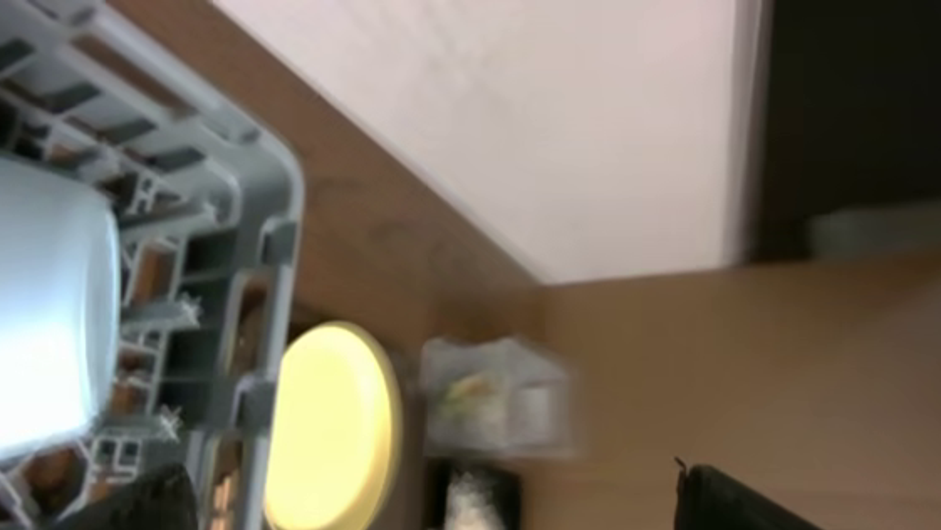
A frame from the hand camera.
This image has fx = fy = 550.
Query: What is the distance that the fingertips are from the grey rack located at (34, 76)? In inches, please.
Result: 11.1 inches
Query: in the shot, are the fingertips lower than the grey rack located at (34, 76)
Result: yes
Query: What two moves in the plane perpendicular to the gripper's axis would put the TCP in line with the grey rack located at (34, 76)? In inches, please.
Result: left 7.3 inches; up 2.2 inches
